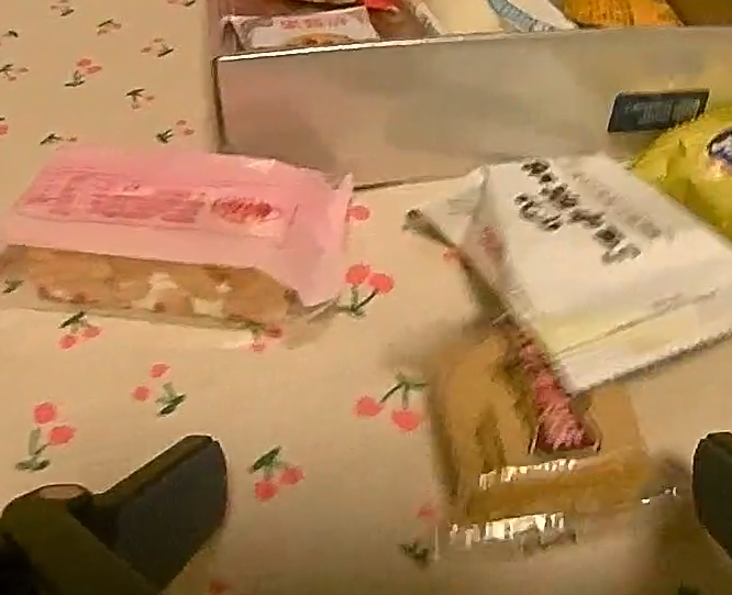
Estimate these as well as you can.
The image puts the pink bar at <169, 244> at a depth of 0.187 m.
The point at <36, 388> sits 0.189 m from the camera.
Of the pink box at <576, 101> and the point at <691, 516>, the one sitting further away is the pink box at <576, 101>.
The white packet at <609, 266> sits 0.174 m from the camera.
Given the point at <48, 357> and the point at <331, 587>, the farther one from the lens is the point at <48, 357>.
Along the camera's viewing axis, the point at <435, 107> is 0.215 m out.
